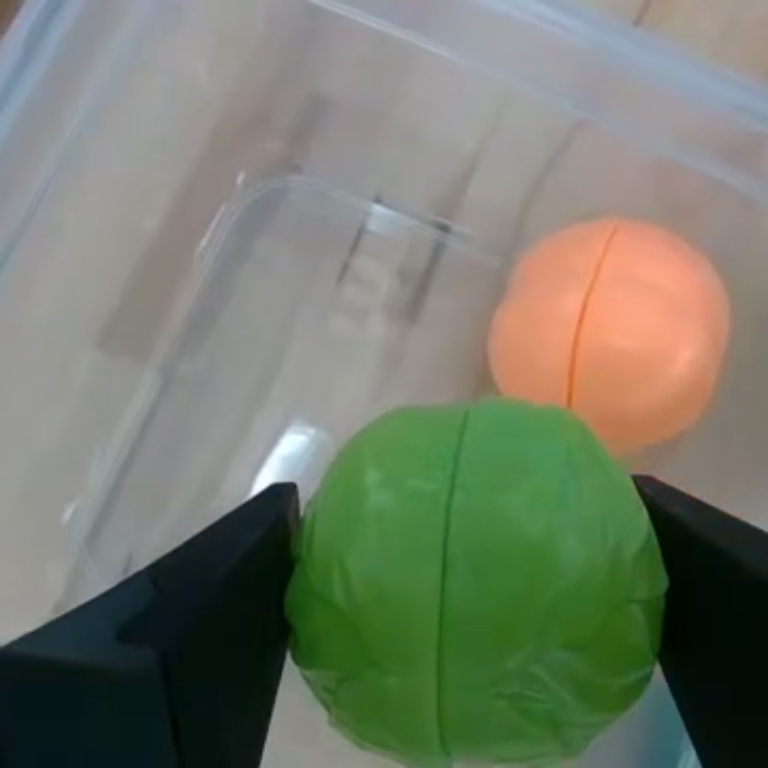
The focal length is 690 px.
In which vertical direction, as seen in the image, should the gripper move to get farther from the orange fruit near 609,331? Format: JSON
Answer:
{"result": "down"}
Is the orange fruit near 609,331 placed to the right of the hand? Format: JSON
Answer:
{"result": true}
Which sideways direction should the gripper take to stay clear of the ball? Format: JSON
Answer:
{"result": "right"}
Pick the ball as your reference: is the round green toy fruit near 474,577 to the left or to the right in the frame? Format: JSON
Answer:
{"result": "right"}
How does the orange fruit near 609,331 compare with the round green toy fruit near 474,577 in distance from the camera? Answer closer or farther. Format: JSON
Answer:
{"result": "farther"}
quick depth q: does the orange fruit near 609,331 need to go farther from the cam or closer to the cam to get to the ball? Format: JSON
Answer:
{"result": "closer"}
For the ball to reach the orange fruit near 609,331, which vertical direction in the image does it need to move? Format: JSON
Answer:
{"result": "up"}
